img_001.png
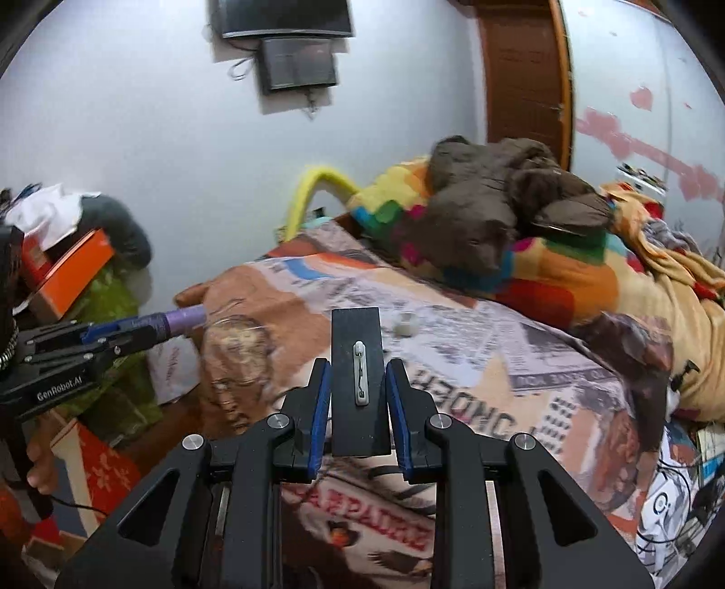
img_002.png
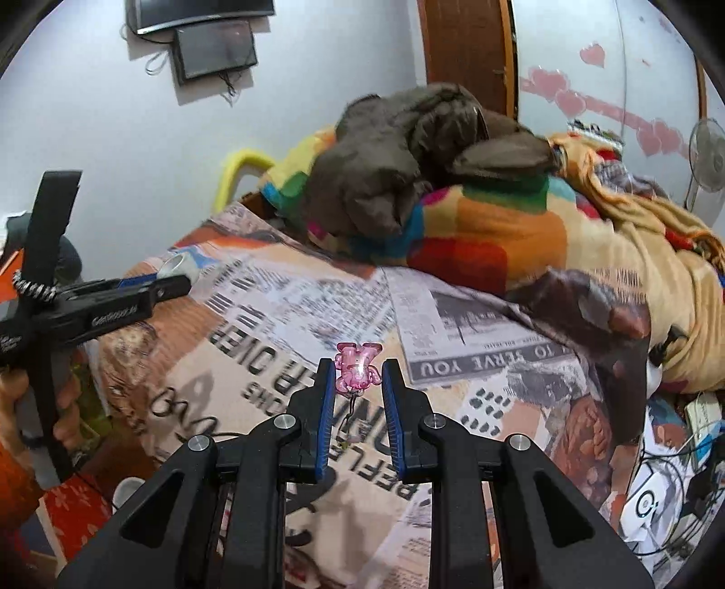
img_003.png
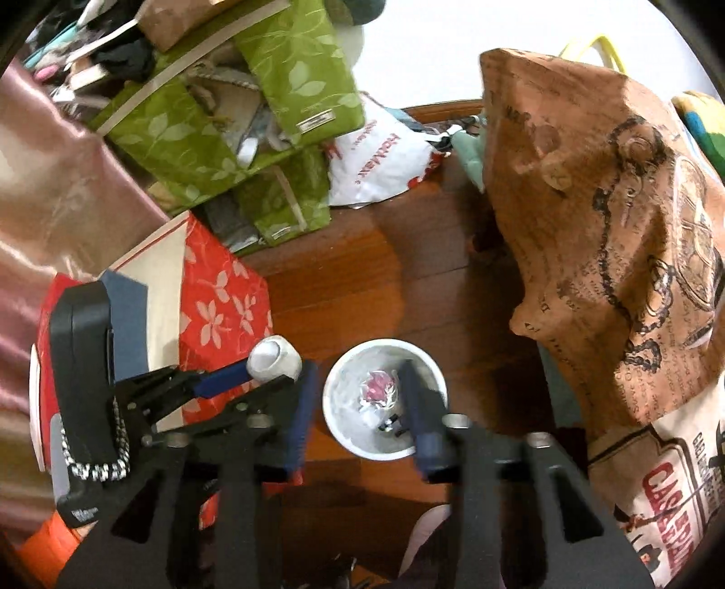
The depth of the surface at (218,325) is 44.4 cm.
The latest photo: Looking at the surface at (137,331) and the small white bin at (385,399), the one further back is the small white bin at (385,399).
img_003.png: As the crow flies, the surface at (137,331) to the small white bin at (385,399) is 48.0 cm.
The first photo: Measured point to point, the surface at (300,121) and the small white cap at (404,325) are 123.7 cm apart.
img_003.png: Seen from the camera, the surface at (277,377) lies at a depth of 18.2 cm.
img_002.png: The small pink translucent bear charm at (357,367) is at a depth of 12.8 cm.
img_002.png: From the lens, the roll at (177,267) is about 20.3 cm away.
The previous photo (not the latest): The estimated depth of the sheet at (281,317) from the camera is 37.1 cm.
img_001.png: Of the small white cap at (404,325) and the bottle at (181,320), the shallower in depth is the bottle.
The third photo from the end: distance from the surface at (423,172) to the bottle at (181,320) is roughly 82.2 cm
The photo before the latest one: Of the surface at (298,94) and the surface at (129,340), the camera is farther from the surface at (298,94).
